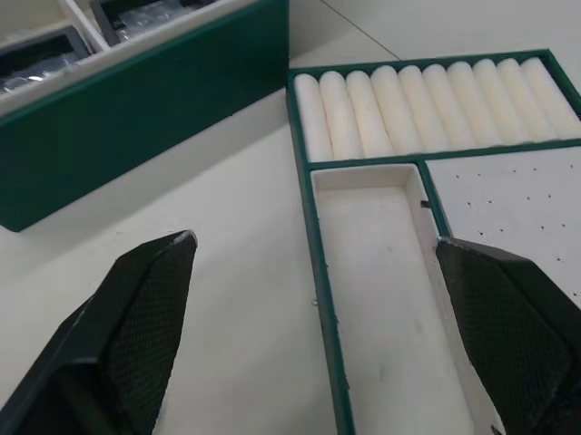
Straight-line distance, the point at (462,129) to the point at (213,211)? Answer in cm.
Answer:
about 13.7 centimeters
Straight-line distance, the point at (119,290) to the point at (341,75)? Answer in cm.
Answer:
about 17.5 centimeters
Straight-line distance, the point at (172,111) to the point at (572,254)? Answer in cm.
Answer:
about 19.6 centimeters
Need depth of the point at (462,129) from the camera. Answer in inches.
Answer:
about 7.3 inches
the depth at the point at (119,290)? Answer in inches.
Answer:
about 2.6 inches
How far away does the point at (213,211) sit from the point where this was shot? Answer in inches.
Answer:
about 7.2 inches
